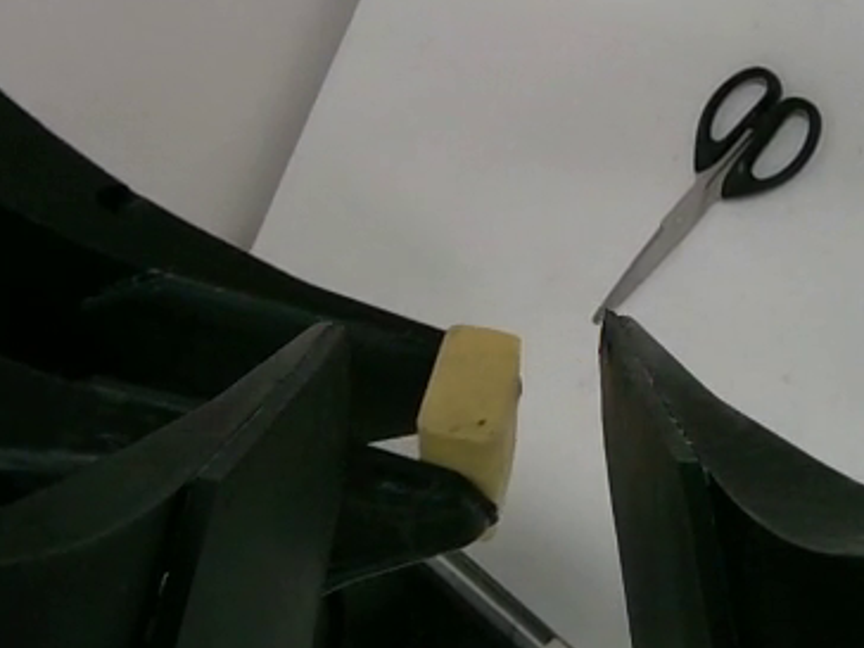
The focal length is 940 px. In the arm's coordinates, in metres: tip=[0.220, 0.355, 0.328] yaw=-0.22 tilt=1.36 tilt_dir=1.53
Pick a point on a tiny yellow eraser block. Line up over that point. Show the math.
Tiny yellow eraser block: pixel (468, 414)
Going straight down, the gripper lands at: (484, 342)
Gap right in the image ≈ -0.001 m
Gap up in the image ≈ -0.011 m
Image right, in the arm's axes = (cos(yaw), sin(yaw)) = (cos(-0.22), sin(-0.22)) = (0.976, -0.218)
Image up, in the arm's axes = (-sin(yaw), cos(yaw)) = (0.218, 0.976)
Move = gap right * image right + gap up * image up = -0.001 * (0.976, -0.218) + (-0.011) * (0.218, 0.976) = (-0.003, -0.011) m
Target = tip + move = (0.220, 0.355) + (-0.003, -0.011) = (0.217, 0.344) m
Distance to move = sqrt((-0.003)^2 + (-0.011)^2) = 0.011 m
Lined up before moving (within 0.02 m)? 0.011 < 0.02, so yes
